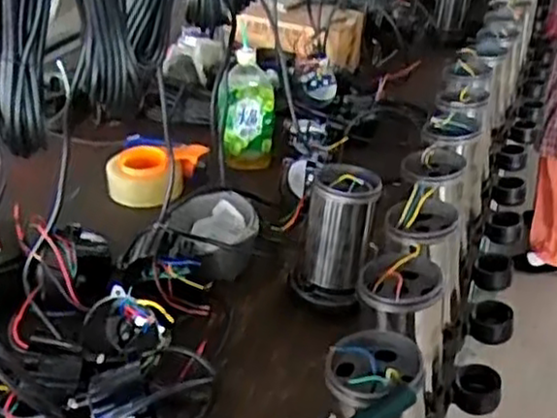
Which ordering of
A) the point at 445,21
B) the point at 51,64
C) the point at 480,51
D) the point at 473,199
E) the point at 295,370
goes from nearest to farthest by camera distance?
the point at 295,370 → the point at 473,199 → the point at 480,51 → the point at 51,64 → the point at 445,21

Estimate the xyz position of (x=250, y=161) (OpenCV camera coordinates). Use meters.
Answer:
(-0.046, -0.082, 1.277)

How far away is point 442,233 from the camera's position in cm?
81.7

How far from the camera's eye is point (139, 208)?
45.87 inches

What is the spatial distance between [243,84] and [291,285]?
0.413 meters

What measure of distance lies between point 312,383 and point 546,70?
1099 mm

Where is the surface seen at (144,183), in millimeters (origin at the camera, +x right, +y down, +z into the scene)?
(-215, -40, 1191)

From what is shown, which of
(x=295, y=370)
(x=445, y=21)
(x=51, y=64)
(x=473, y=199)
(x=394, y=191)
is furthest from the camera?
(x=445, y=21)

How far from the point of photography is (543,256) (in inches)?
90.05

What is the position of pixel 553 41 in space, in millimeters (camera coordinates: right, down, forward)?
(766, -465, 1963)

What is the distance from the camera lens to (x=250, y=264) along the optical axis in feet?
3.267

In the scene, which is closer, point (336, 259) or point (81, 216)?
point (336, 259)

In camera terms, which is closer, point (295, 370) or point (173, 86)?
point (295, 370)

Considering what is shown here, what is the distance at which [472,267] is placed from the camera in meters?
1.017

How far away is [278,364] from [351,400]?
0.874ft

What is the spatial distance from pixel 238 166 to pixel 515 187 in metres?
0.476

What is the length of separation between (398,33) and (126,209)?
33.50 inches

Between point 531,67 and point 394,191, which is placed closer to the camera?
point 394,191

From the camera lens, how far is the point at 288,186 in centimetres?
119.4

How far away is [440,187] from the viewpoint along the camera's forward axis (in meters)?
0.928

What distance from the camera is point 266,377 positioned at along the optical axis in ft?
2.822

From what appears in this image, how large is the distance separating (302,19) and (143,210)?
27.62 inches

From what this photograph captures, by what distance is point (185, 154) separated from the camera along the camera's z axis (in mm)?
1206
